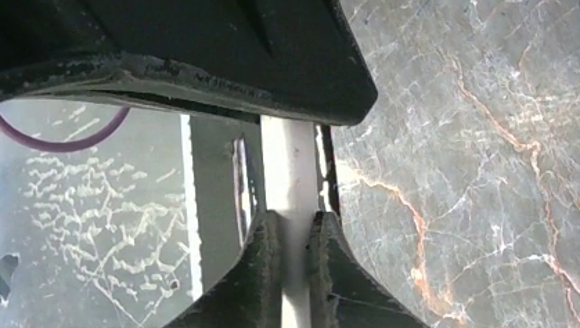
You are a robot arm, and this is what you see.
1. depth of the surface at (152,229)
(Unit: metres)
0.444 m
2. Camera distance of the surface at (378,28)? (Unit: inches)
12.6 in
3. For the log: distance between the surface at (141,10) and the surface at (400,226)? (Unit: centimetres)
22.7 cm
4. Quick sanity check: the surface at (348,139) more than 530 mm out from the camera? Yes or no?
no
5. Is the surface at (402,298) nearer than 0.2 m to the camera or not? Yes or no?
no
